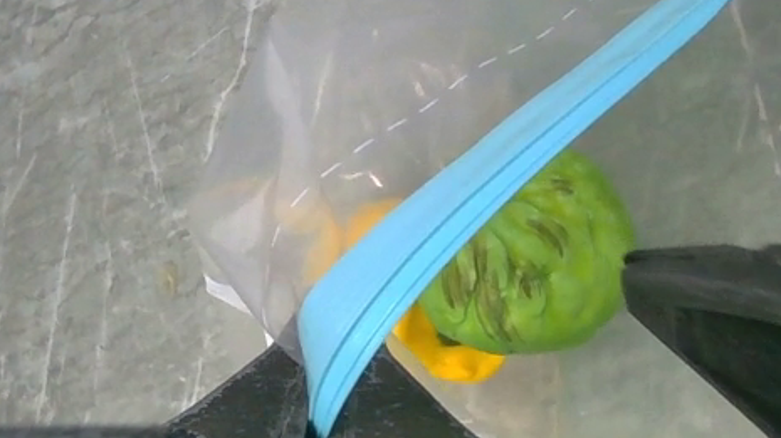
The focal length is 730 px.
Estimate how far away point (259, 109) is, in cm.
39.4
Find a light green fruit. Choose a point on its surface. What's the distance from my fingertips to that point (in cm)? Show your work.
Where the fingertips would meet: pixel (339, 306), depth ≈ 14.9 cm
Light green fruit: pixel (521, 296), depth ≈ 21.7 cm
Forward = object depth − fingertip depth = 21.7 − 14.9 = 6.8 cm
Right of the fingertips ≈ 5.1 cm
Down from the fingertips ≈ 0.5 cm
Total distance = √(forward² + right² + down²) = √(6.8² + 5.1² + 0.5²) = 8.5 cm
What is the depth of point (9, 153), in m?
0.459
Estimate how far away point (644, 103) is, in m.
0.333
